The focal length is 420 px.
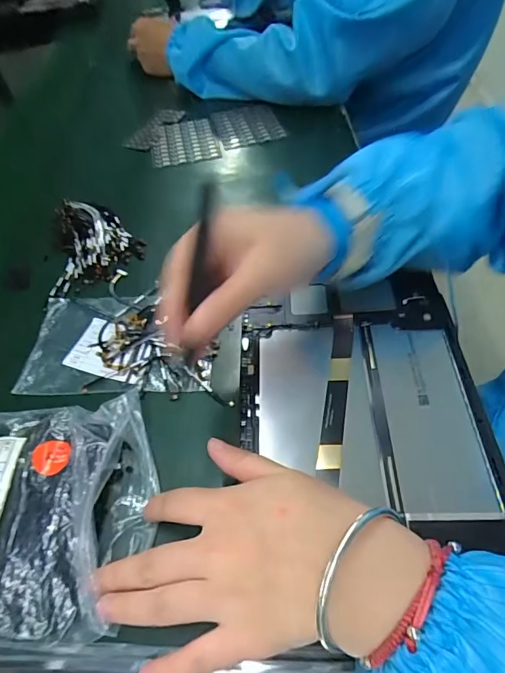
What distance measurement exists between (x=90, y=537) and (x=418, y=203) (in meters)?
0.280

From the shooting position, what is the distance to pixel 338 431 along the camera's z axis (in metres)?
0.262

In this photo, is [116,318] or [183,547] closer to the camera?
[183,547]

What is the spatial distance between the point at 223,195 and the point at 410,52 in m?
0.320

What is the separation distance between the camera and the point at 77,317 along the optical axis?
0.370 m

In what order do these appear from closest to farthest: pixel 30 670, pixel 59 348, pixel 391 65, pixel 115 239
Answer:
pixel 30 670
pixel 59 348
pixel 115 239
pixel 391 65

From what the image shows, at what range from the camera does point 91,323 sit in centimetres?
36.5

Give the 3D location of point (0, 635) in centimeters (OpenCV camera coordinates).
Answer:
(-13.3, 15.7, 22.1)

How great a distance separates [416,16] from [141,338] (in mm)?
483

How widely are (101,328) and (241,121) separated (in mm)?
365

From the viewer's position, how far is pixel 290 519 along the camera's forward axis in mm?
191

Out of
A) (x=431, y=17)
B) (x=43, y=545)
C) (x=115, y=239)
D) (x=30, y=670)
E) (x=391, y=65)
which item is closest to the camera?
(x=30, y=670)

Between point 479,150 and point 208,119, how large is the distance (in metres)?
0.405

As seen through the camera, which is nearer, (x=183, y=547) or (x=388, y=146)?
(x=183, y=547)

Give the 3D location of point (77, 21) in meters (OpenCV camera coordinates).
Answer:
(-0.379, -0.679, 0.909)

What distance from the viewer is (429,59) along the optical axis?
56.0 centimetres

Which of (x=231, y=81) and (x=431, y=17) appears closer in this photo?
(x=431, y=17)

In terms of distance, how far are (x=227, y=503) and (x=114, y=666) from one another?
10.1 centimetres

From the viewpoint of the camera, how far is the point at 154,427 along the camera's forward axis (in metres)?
0.310

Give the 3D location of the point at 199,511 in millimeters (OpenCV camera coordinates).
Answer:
(-27, 91, 219)

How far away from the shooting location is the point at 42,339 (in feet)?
1.182

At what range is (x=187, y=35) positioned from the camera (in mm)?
580

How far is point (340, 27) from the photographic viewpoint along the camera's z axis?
47.6cm
